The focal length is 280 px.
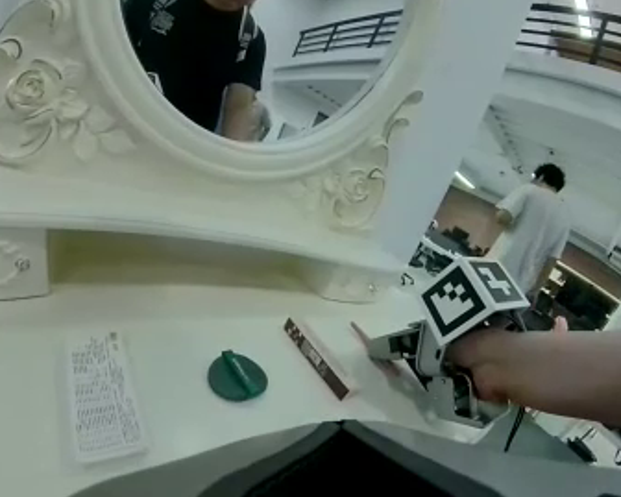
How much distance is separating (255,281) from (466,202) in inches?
195.47

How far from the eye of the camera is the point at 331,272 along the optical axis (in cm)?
46.8

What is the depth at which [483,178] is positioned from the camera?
402.5 centimetres

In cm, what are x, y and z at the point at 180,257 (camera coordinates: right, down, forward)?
(-20.0, 1.1, 41.4)

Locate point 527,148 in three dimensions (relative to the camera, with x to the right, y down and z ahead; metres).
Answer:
(2.935, -1.480, 3.193)

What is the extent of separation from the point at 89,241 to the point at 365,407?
1.340 feet

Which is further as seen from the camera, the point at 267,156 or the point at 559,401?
the point at 267,156

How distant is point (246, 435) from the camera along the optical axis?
0.625 feet

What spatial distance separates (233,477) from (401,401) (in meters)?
0.294

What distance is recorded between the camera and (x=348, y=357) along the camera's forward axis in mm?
343

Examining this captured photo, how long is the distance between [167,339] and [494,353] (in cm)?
31.8

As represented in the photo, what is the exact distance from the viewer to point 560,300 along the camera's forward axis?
3.645 m

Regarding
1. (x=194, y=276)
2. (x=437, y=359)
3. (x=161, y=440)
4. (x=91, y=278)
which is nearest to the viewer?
(x=161, y=440)

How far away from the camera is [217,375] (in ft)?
0.759

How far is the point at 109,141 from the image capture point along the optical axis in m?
0.308

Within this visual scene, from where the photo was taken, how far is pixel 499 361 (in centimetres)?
20.8

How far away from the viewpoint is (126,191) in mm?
340

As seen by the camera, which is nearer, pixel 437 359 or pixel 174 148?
pixel 437 359

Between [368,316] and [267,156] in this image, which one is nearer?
[267,156]

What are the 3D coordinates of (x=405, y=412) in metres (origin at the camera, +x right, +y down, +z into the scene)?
(0.109, 0.188, 0.275)

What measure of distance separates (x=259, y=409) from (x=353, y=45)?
209.86 inches

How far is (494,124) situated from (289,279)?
4085mm

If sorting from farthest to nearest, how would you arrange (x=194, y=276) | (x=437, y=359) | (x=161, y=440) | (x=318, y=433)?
(x=194, y=276) → (x=437, y=359) → (x=161, y=440) → (x=318, y=433)
